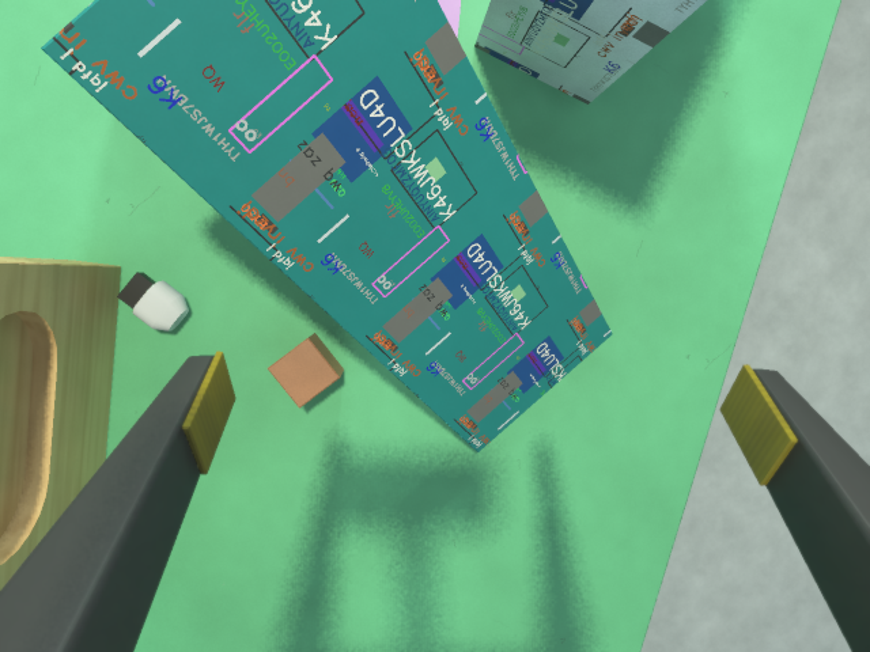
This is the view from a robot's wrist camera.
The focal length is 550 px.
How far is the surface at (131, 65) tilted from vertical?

roughly 56°

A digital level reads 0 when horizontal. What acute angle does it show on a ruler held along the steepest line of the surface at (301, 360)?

roughly 0°

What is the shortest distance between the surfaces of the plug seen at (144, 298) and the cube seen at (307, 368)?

roughly 4.7 centimeters

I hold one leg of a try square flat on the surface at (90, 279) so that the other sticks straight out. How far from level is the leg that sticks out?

roughly 0°

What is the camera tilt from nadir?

roughly 7°

